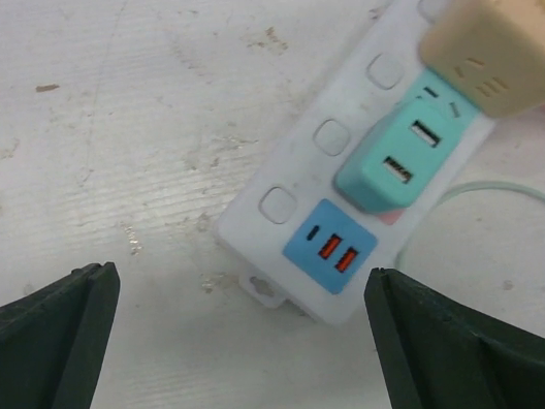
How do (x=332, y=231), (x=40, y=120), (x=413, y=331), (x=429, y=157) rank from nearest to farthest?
(x=413, y=331) → (x=429, y=157) → (x=332, y=231) → (x=40, y=120)

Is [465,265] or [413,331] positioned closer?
[413,331]

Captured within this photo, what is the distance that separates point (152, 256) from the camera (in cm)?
23.6

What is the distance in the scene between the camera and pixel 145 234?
23.7cm

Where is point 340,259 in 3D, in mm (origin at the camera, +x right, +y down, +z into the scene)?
(32, 26, 213)

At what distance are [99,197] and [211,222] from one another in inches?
2.42

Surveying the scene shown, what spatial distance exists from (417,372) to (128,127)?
192 millimetres

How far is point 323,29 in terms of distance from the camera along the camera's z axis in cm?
25.4

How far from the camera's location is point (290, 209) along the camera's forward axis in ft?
0.70

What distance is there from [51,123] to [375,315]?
0.643 ft

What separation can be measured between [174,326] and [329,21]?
0.616ft

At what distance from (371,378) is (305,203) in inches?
4.11

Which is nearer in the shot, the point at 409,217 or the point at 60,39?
the point at 409,217

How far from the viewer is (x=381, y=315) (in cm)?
14.0

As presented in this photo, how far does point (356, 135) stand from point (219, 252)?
0.09 metres

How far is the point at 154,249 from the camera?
0.24 metres

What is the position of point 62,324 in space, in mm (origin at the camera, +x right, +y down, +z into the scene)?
(-51, 29, 106)

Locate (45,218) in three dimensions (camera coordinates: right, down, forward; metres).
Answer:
(-0.122, 0.007, 0.234)

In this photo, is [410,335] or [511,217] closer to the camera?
[410,335]

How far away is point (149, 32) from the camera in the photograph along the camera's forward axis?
24.6cm

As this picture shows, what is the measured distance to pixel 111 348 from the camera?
0.23 m

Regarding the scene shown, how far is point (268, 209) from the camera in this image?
0.21 metres

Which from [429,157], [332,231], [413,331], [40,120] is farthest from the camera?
[40,120]
